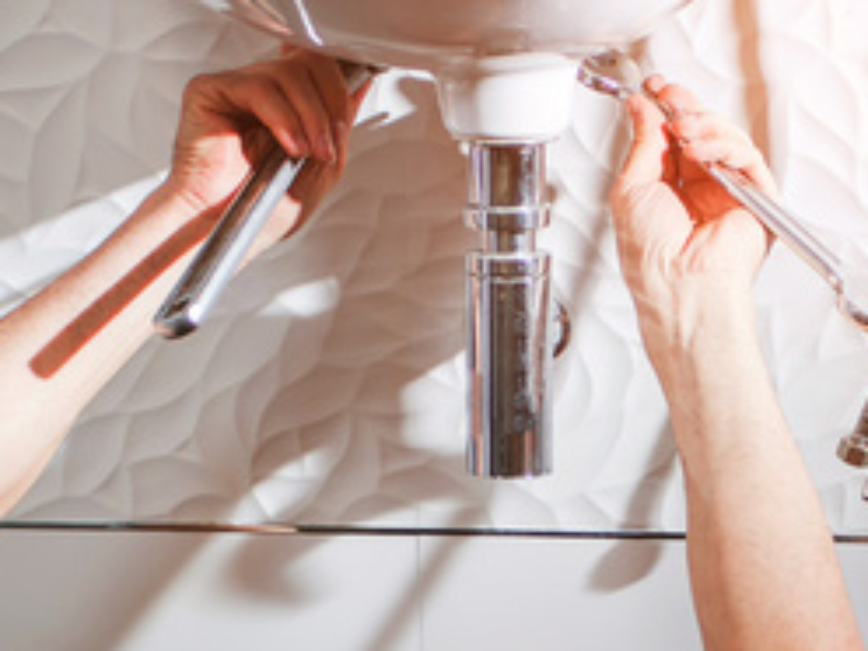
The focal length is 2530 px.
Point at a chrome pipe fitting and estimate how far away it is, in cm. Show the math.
Location: (509, 313)
Opposite edges: (505, 145), (509, 477)
Span in pixels = sqrt((509 - 505)^2 + (477 - 145)^2) = 332 px
Real span: about 15.5 cm
Depth = focal length * real span / span in pixels = 2530 * 15.5 / 332 = 118.1 cm
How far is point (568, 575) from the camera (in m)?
1.373
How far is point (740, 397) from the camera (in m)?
1.188
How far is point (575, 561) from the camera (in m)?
1.372
